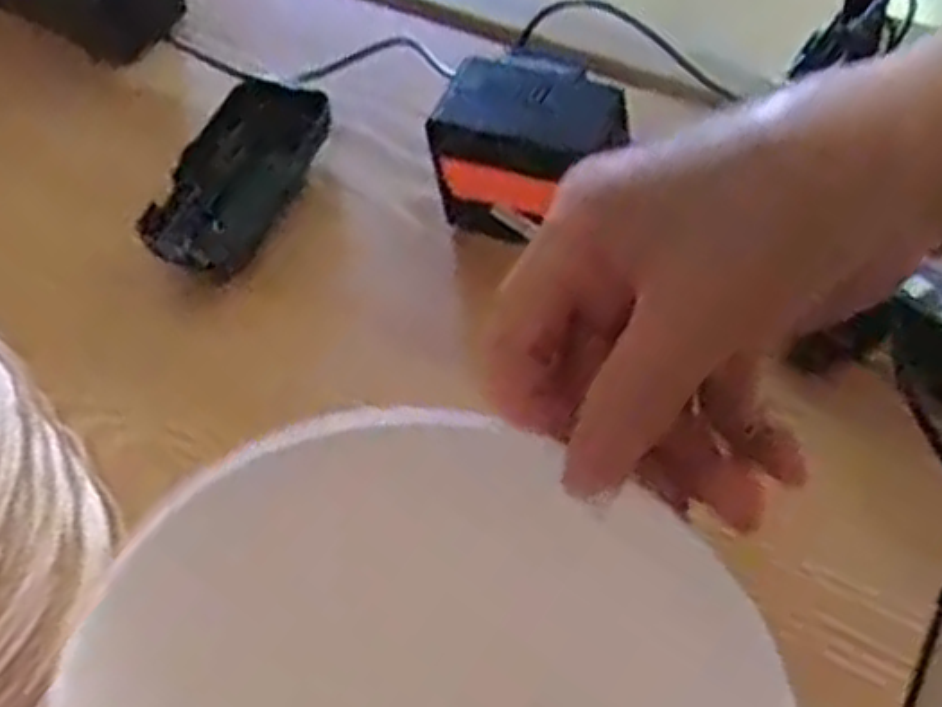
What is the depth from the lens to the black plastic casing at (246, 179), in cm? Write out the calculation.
Edges: (299, 87), (179, 267)
True span across the view: about 10.0 cm
Span in pixels = sqrt((299 - 179)^2 + (267 - 87)^2) = 216 px
Focal length: about 1240 px
Depth = focal length * true span / span in pixels = 1240 * 10.0 / 216 = 57.4 cm
